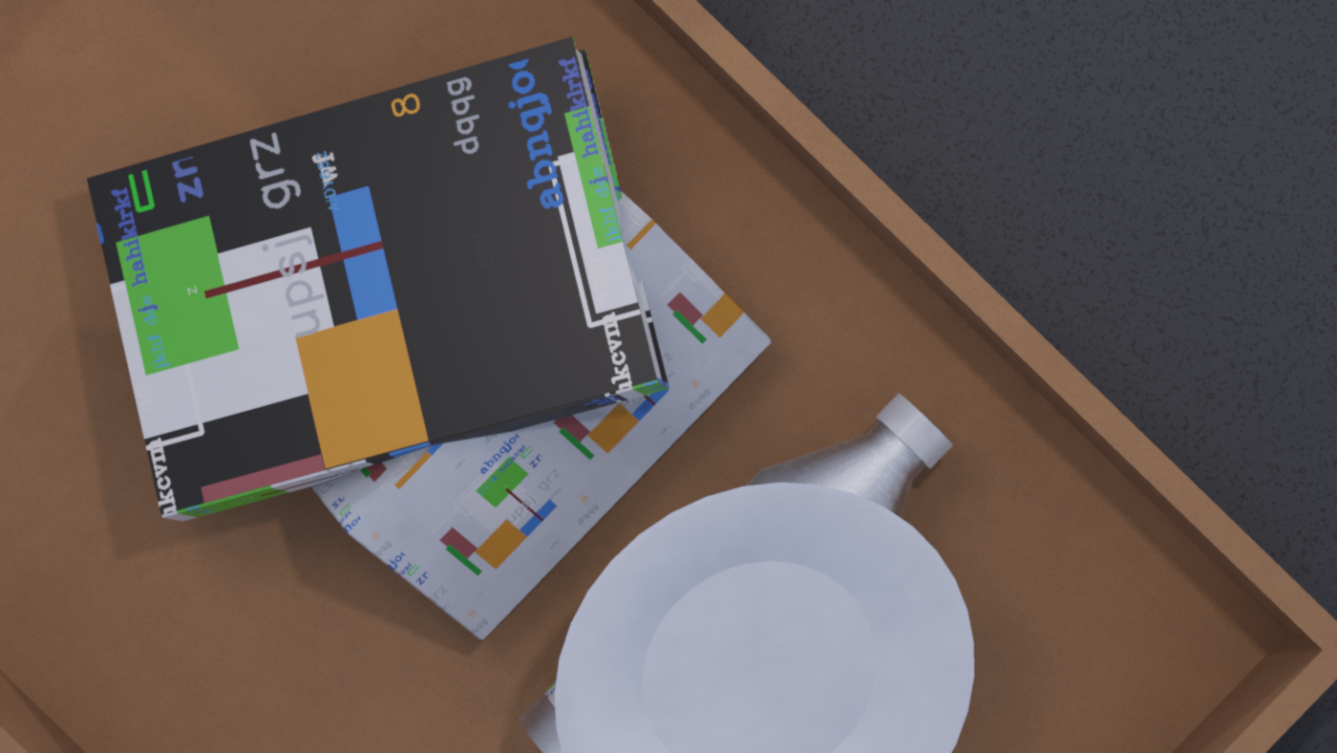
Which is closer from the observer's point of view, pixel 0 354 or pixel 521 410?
pixel 521 410

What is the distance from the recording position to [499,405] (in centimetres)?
121.7

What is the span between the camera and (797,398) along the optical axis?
4.300 feet

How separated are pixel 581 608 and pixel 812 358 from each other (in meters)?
0.169

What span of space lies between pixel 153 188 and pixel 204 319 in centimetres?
5.6

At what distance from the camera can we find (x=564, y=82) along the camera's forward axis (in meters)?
1.226

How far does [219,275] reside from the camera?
1.244 m

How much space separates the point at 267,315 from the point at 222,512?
0.111 meters

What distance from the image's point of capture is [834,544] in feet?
4.015

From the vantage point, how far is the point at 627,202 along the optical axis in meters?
1.238

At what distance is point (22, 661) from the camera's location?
1.312m

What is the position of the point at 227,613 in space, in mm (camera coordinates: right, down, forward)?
(-180, 97, 1312)

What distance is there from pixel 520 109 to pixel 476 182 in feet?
0.108

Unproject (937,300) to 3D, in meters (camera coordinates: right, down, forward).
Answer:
(0.110, -0.031, 1.310)

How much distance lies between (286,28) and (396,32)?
4.5cm

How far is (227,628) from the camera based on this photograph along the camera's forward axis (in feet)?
4.304

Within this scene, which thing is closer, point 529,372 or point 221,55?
point 529,372

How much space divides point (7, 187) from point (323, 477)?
0.194 m

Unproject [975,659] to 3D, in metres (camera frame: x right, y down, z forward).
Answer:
(0.125, 0.116, 1.311)

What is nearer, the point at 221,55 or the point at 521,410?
the point at 521,410

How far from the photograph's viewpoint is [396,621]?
51.64 inches
